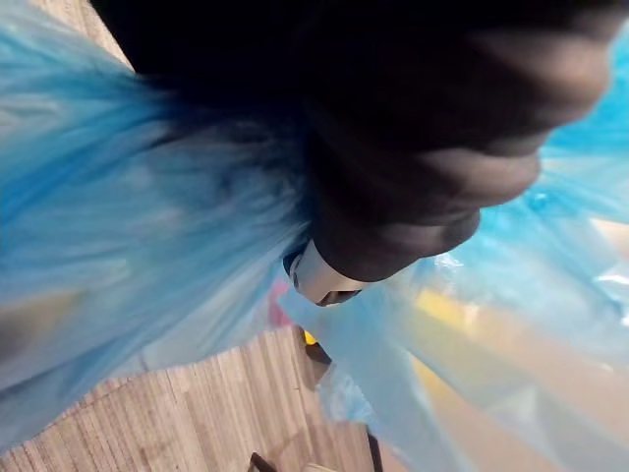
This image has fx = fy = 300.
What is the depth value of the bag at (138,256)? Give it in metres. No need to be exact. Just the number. 0.10
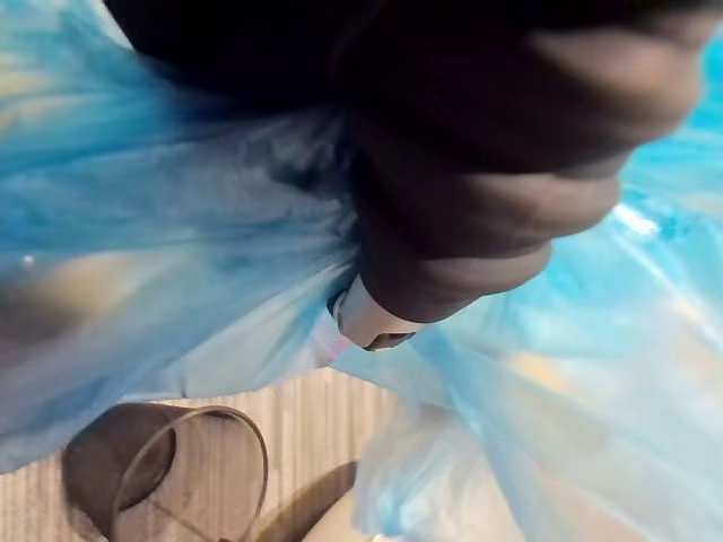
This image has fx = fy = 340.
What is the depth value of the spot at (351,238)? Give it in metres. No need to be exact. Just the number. 0.10
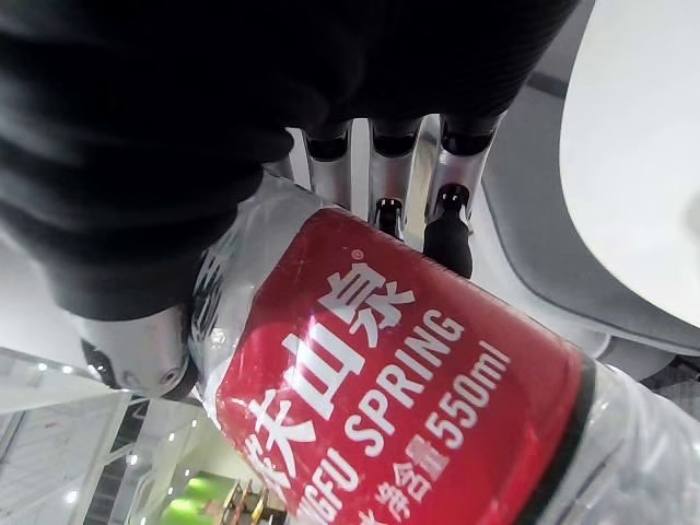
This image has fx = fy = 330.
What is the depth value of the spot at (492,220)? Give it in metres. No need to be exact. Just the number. 0.54
